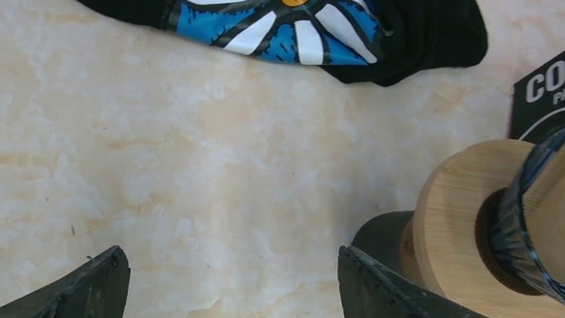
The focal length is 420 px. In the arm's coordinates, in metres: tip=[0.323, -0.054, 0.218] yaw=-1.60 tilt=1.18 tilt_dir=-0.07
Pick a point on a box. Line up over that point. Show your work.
Box: pixel (558, 92)
Going straight down, the gripper lands at: (207, 301)
Gap right in the image ≈ 0.303 m
Gap up in the image ≈ 0.179 m
Image right, in the arm's axes = (cos(yaw), sin(yaw)) = (cos(-1.60), sin(-1.60)) = (-0.029, -1.000)
Image up, in the arm's axes = (-sin(yaw), cos(yaw)) = (1.000, -0.029)
Move = gap right × image right + gap up × image up = 0.303 × (-0.029, -1.000) + 0.179 × (1.000, -0.029) = (0.170, -0.308) m
Target = tip + move = (0.323, -0.054) + (0.170, -0.308) = (0.493, -0.362) m
Distance to move = √(0.170² + (-0.308)²) = 0.352 m
Already lined up (within 0.02 m)? 0.352 ≥ 0.02, so no
